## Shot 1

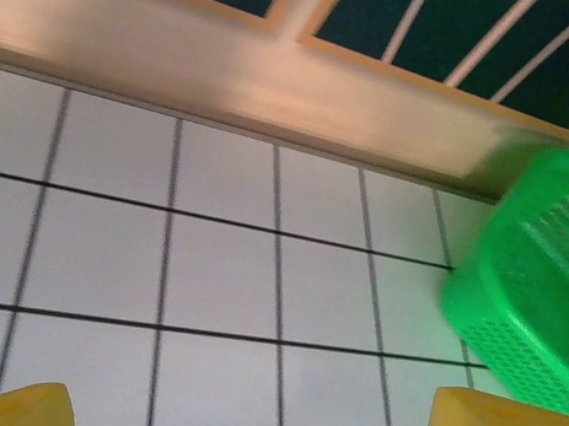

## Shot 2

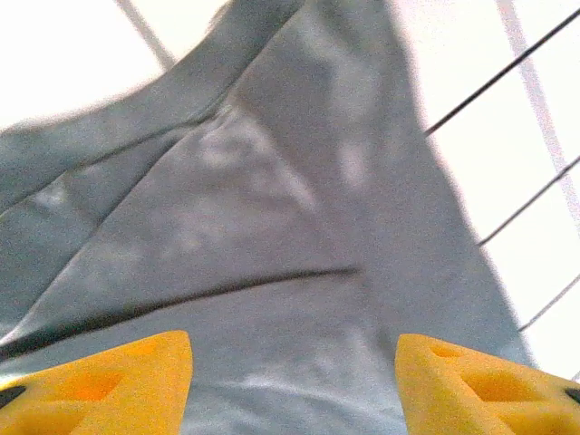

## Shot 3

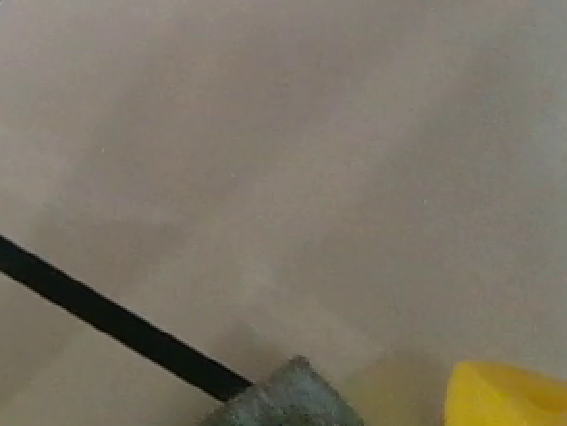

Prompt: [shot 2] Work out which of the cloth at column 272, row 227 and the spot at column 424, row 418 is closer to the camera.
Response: the spot at column 424, row 418

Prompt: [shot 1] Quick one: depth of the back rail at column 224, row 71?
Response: 16.8 in

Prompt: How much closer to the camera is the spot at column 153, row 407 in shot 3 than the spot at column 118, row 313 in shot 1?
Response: 9.6 in

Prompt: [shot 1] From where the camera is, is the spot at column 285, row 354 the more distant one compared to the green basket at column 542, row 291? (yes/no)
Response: no

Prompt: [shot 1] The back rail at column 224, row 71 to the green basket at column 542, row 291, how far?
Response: 16.6 in

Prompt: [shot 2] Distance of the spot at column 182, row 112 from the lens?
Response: 7.3 in

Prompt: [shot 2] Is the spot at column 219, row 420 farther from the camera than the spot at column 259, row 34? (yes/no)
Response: yes

